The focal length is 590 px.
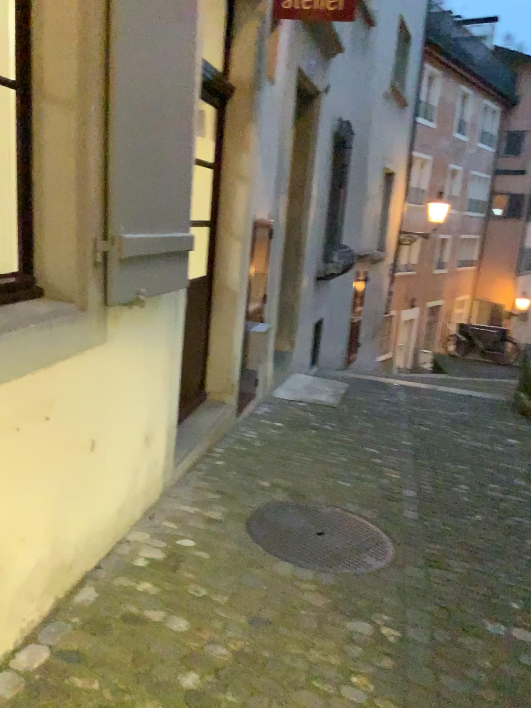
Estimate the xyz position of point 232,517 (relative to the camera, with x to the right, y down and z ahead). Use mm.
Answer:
(-158, 838, 2867)

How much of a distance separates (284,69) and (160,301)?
2.56 meters

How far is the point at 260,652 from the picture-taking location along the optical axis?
1882 millimetres

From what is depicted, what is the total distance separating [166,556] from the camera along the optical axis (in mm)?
2396

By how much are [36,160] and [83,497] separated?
3.84 feet

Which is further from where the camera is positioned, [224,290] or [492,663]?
[224,290]

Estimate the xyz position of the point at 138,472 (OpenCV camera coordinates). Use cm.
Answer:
(-55, 55, 254)

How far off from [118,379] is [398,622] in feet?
4.55

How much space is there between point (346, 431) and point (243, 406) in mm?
877

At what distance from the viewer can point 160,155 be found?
209 cm

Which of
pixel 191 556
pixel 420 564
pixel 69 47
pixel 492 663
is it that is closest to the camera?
pixel 69 47

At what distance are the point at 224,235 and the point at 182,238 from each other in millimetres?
1852

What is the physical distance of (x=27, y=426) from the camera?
172 centimetres

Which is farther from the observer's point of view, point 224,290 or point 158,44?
point 224,290

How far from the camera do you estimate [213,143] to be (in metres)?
3.94

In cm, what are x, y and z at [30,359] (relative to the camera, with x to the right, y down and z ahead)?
(-66, 4, 166)

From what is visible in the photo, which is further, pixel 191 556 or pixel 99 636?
pixel 191 556

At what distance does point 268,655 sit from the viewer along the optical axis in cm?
187

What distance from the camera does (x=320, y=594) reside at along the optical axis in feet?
7.45

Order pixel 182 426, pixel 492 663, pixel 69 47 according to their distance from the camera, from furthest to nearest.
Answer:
pixel 182 426
pixel 492 663
pixel 69 47

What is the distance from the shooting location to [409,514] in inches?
125

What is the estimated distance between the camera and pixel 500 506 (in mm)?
3482

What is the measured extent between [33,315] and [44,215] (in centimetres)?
34
